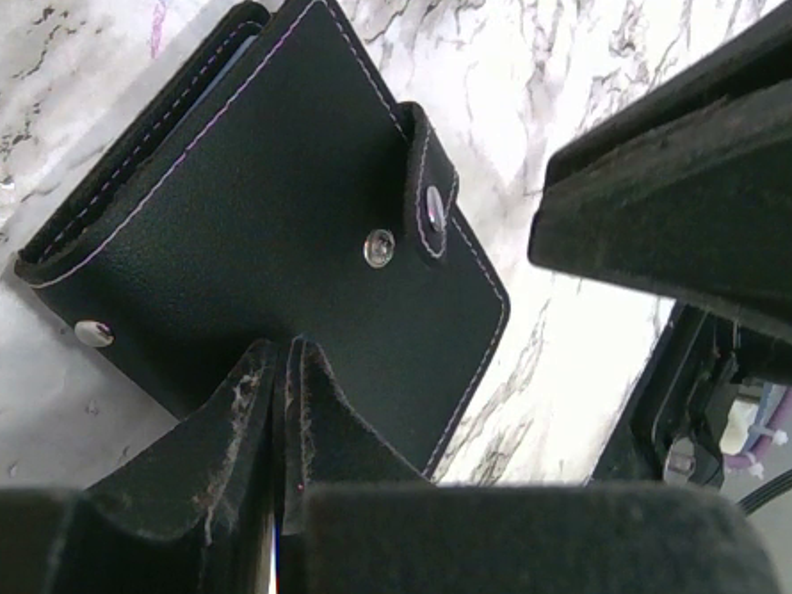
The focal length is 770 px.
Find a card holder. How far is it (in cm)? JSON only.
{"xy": [260, 223], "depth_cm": 14.6}
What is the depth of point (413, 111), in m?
0.170
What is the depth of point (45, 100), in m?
0.129
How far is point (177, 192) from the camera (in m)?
0.133
